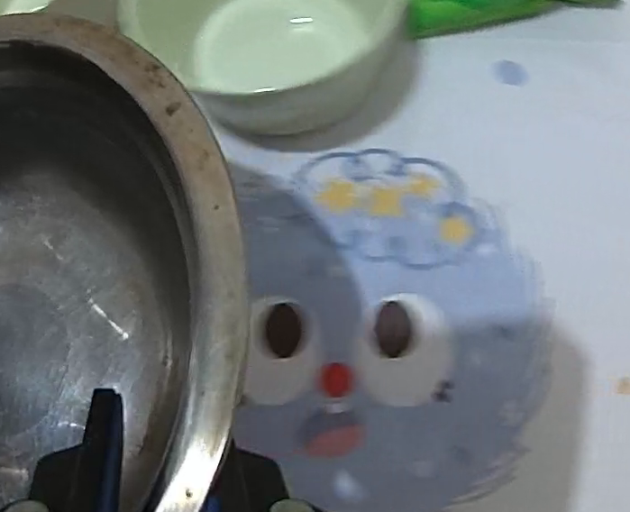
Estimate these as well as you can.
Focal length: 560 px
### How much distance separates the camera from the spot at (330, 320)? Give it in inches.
The camera is 9.1 in from the spot at (330, 320).

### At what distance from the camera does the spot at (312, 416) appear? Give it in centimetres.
The depth is 22.1 cm.

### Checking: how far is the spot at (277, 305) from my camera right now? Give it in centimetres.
The camera is 23.4 cm from the spot at (277, 305).

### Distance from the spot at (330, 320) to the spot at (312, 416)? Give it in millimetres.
It's about 40 mm.

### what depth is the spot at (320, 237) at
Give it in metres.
Its depth is about 0.240 m.

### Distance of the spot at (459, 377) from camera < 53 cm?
Yes

